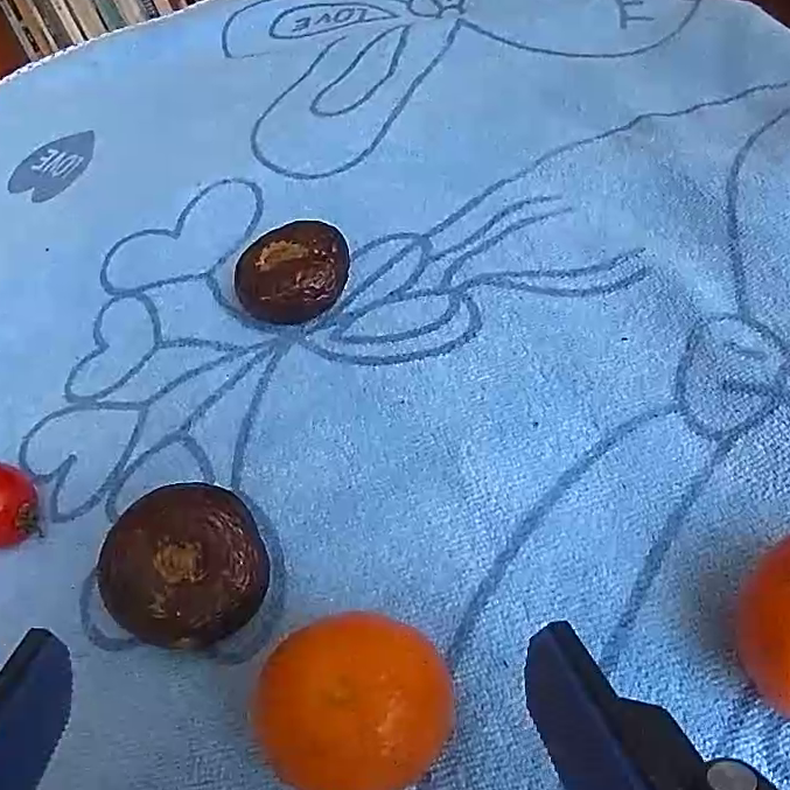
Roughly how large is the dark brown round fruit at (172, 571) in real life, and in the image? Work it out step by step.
Physical size ~ 4.2 cm
Endpoints: (102, 601), (259, 534)
Size in pixels = sqrt((259 - 102)**2 + (601 - 534)**2) = 171 px
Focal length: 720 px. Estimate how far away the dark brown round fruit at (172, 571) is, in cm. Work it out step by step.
Distance from the camera = focal length * physical size / size in pixels = 720 * 4.2 / 171 = 17.7 cm
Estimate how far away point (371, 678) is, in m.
0.126
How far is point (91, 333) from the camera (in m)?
0.273
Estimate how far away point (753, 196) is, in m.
0.188
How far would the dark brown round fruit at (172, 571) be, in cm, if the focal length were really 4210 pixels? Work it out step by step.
Distance from the camera = focal length * physical size / size in pixels = 4210 * 4.2 / 171 = 103.4 cm
